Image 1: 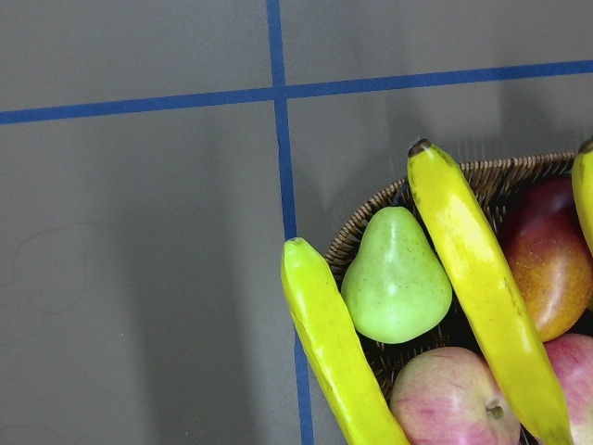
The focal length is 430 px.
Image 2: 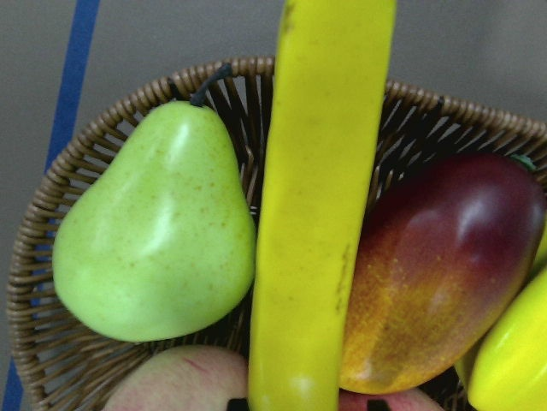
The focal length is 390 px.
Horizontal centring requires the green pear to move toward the right.
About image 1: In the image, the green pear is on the right.
